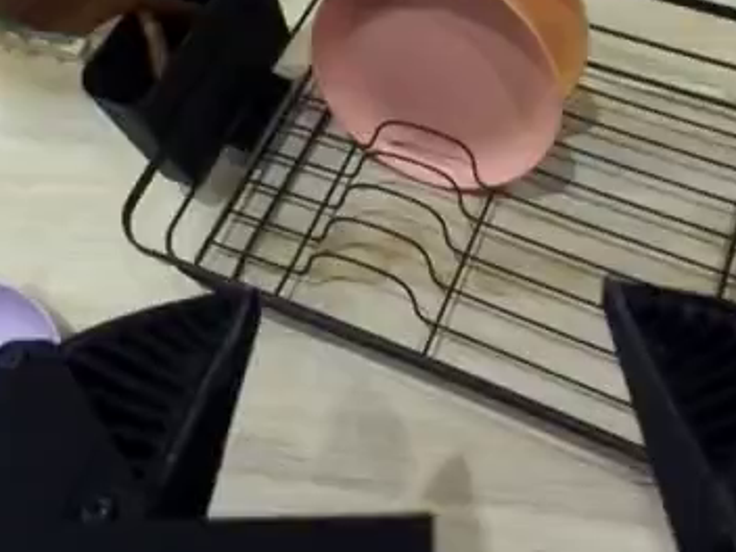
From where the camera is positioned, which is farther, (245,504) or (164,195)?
(164,195)

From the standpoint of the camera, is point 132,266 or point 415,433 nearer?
point 415,433

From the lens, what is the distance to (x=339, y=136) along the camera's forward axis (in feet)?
1.917

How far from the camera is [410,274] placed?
0.536 meters

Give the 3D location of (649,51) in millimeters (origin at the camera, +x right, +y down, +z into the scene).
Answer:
(224, -179, 585)

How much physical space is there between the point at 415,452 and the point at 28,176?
366mm

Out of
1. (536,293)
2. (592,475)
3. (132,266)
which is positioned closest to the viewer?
(592,475)

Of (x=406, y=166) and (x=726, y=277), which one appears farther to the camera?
(x=406, y=166)

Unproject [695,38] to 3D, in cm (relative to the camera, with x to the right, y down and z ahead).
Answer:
(26.2, -19.0, 58.5)

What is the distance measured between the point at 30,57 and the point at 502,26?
0.418 m

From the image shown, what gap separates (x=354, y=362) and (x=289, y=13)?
1.032 feet

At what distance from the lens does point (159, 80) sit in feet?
1.520

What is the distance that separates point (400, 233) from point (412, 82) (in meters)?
0.107

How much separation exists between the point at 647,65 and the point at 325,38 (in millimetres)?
258

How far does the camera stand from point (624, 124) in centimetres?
56.4

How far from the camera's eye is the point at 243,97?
54.8 cm

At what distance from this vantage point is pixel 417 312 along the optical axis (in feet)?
1.696

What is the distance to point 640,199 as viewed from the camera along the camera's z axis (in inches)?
21.20

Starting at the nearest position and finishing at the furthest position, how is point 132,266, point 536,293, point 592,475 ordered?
point 592,475 < point 536,293 < point 132,266

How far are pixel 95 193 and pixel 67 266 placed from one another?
61 millimetres

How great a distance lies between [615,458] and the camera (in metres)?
0.472

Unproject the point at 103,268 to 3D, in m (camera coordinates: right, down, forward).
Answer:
(-0.189, -0.006, 0.566)

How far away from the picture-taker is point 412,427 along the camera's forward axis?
49.6 cm
